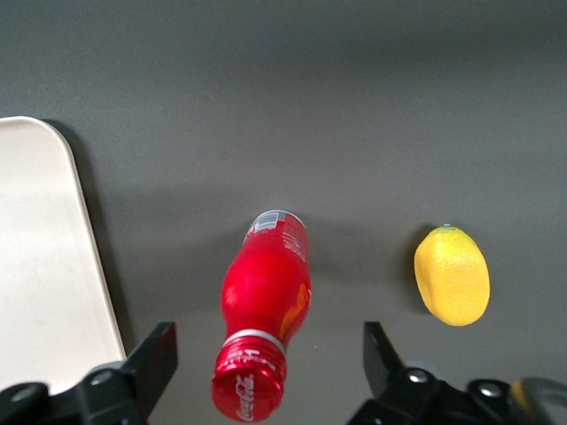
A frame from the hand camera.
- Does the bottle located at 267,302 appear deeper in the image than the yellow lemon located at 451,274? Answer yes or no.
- no
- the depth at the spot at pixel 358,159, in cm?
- 28.1 centimeters
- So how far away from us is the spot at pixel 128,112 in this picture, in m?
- 0.274 meters
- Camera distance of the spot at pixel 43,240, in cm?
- 29.4 centimeters
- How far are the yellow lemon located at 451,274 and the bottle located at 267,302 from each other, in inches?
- 6.7 inches
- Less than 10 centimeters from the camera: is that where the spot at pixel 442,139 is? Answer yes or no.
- no
